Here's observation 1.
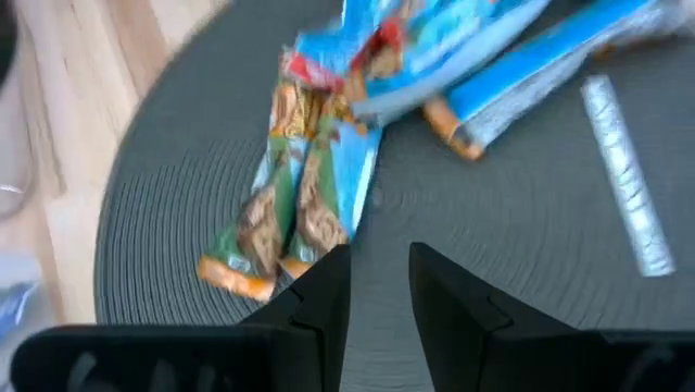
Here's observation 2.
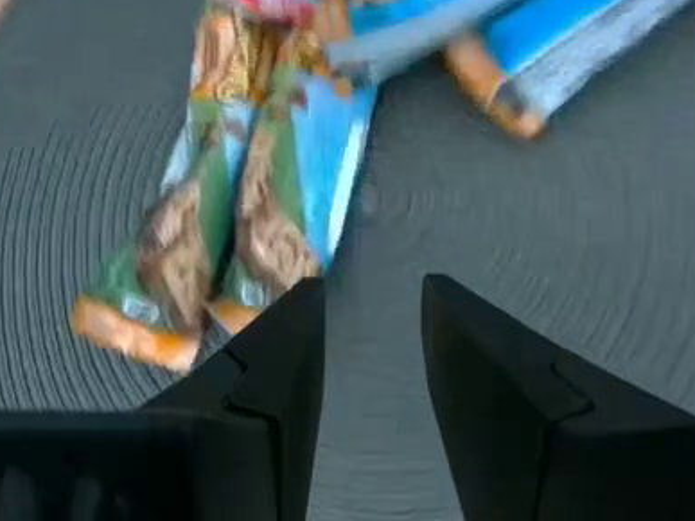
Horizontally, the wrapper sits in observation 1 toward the left.
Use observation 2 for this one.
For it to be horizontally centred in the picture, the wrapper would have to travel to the right.
